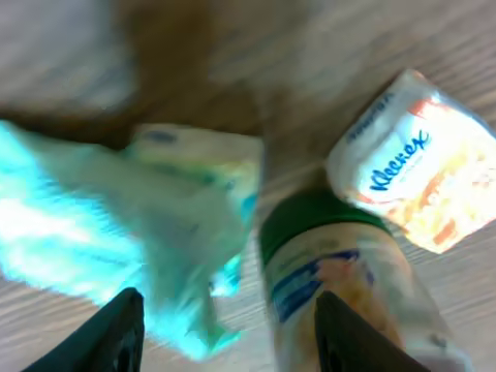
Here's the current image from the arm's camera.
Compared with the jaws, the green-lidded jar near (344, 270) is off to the right.
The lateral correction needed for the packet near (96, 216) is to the left.
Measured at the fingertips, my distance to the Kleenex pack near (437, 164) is 9.3 cm.
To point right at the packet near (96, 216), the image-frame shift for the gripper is up.
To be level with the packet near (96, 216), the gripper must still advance 2.8 cm.
